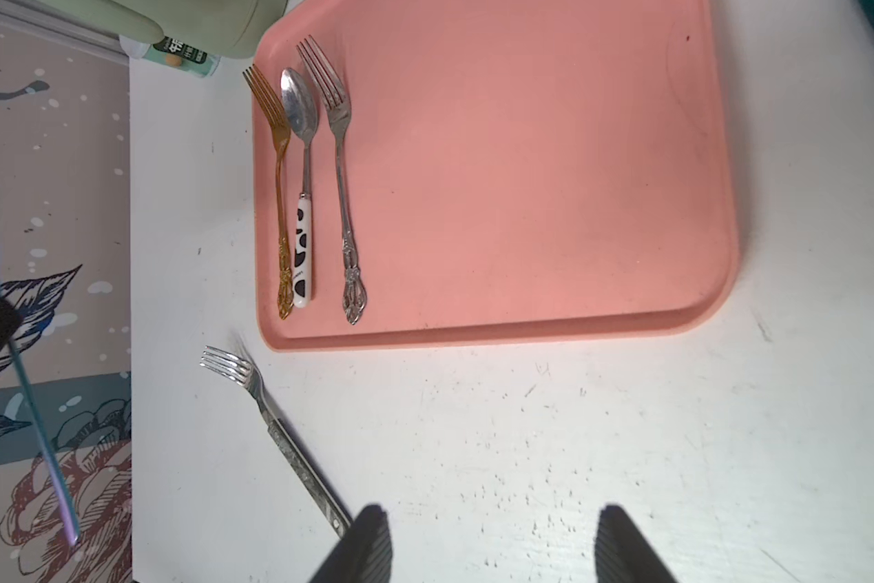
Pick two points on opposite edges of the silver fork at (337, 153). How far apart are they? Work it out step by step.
Physical size ≈ 20.7 cm
Edges: (318, 45), (365, 307)
Apparent size = √((365 - 318)² + (307 - 45)²) = 266 px
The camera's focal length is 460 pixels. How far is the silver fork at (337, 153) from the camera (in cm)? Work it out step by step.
Depth = focal length × physical size / apparent size = 460 × 20.7 / 266 = 35.8 cm
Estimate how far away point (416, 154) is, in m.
0.32
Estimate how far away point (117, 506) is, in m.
0.62
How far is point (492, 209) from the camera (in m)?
0.28
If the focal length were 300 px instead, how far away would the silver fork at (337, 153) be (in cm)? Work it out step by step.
Depth = focal length × physical size / apparent size = 300 × 20.7 / 266 = 23.3 cm
